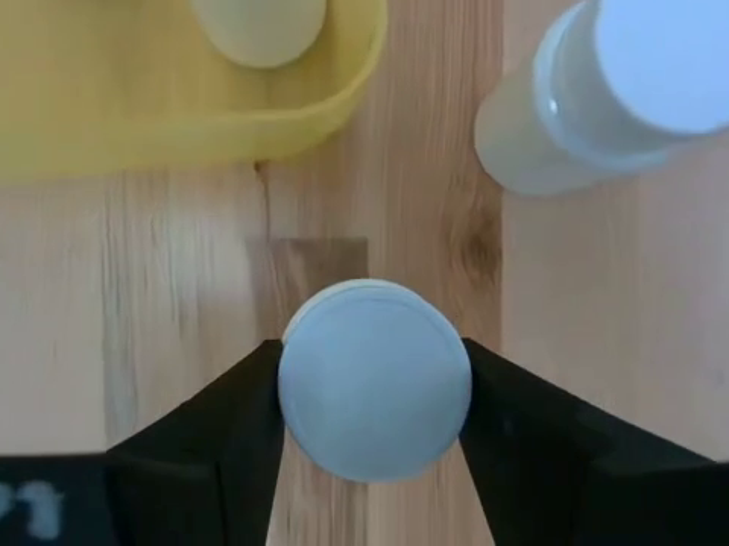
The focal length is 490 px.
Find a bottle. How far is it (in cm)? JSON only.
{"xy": [261, 31], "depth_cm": 13.1}
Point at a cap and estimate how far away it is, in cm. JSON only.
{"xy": [374, 372], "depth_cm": 8.8}
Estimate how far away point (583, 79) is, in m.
0.095
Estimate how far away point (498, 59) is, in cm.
15.8
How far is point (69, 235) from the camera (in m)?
0.160
